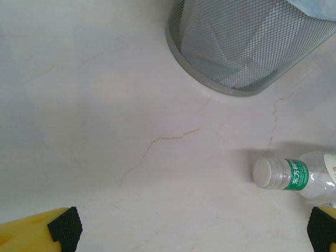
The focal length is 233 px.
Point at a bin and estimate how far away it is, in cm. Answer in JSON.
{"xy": [247, 50], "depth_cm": 28.9}
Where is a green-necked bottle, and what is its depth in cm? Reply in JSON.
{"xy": [306, 176], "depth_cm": 28.7}
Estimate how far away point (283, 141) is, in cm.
36.9
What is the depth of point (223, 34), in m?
0.283
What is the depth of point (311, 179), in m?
0.288
